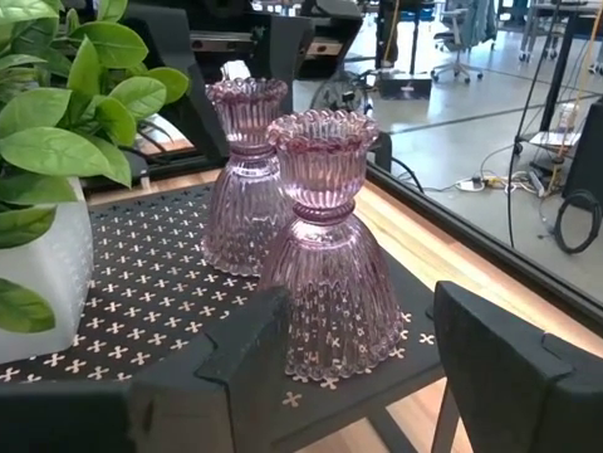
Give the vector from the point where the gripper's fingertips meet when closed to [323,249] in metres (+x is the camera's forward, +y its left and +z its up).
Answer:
(0.040, 0.009, 0.011)

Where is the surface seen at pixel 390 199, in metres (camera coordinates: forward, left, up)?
(0.561, -0.123, 0.037)

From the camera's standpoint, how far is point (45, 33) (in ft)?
0.463

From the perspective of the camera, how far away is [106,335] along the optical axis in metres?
0.188

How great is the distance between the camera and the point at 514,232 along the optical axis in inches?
79.53

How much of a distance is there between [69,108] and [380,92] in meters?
4.371

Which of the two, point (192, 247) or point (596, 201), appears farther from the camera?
point (596, 201)

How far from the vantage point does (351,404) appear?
0.151 m

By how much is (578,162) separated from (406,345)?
246.5cm

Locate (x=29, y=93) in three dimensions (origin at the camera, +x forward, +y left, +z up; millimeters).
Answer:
(120, 77, 37)

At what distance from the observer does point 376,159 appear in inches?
27.76

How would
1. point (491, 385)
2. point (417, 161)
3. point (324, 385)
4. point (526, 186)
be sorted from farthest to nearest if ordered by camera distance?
point (417, 161)
point (526, 186)
point (324, 385)
point (491, 385)

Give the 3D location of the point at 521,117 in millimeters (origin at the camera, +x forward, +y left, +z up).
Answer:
(3236, -1810, 892)

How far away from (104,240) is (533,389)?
0.245 metres

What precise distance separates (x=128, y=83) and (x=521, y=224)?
89.79 inches

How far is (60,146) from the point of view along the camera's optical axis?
11.5 cm

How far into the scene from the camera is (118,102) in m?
0.138

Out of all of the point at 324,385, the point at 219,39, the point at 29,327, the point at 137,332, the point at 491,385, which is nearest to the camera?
the point at 491,385

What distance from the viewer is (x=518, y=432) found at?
6.6 cm

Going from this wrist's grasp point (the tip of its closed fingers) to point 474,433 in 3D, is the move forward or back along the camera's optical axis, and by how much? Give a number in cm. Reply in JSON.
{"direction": "back", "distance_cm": 2.7}

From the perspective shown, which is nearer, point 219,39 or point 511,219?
point 219,39

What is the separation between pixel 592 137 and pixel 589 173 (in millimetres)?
186

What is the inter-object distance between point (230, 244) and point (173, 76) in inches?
3.36

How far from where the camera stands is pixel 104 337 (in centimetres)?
18.7

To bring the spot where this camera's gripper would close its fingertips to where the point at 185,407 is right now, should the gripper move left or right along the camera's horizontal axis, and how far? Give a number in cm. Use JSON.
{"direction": "left", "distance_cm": 2.9}

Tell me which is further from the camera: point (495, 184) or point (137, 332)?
point (495, 184)

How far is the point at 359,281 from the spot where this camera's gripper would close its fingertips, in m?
0.046
